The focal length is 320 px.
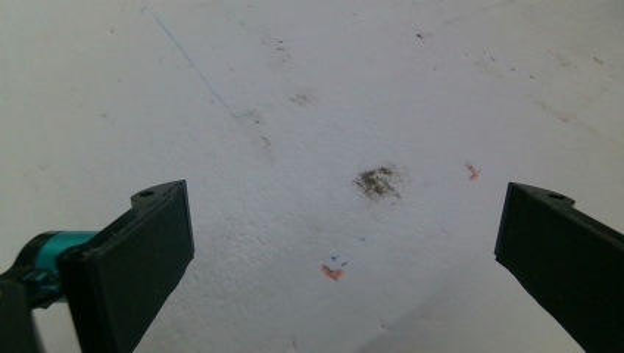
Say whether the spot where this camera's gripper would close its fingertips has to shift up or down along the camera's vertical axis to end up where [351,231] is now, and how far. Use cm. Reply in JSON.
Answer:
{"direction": "down", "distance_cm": 1.8}

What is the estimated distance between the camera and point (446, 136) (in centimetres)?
19.3

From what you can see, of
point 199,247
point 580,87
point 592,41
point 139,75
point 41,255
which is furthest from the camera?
point 592,41

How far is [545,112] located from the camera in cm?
21.4

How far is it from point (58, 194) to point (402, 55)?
0.233 m

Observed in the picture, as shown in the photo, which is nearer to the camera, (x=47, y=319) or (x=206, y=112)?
(x=47, y=319)

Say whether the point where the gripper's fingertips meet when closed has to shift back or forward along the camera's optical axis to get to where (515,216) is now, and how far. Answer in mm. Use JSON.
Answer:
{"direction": "back", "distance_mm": 25}

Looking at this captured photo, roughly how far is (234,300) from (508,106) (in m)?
0.210

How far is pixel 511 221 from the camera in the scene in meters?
0.090

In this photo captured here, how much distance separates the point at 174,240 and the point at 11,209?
4.57 inches

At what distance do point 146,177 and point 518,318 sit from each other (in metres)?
0.181

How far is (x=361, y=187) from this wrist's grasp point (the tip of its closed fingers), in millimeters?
54

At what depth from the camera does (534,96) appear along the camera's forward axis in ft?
0.738

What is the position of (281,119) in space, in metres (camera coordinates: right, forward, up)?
(-0.018, 0.190, 0.034)

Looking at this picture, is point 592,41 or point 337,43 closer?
point 337,43

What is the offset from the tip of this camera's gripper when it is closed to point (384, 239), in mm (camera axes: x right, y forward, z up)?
(24, 35, -22)

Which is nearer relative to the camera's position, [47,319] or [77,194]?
[47,319]

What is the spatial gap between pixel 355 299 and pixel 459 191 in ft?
0.271

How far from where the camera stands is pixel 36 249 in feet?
0.234

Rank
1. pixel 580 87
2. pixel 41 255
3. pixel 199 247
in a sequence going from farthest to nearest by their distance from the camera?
pixel 580 87, pixel 199 247, pixel 41 255

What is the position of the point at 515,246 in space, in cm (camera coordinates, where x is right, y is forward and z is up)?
(5.7, 8.9, -2.0)

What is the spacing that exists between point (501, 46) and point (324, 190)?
0.706 ft

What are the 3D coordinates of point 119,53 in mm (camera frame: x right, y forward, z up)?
(-131, 215, 84)

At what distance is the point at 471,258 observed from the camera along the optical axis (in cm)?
14.6

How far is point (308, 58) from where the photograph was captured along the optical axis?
0.754 ft

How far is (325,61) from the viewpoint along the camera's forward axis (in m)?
0.229

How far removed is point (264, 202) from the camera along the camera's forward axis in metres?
0.156
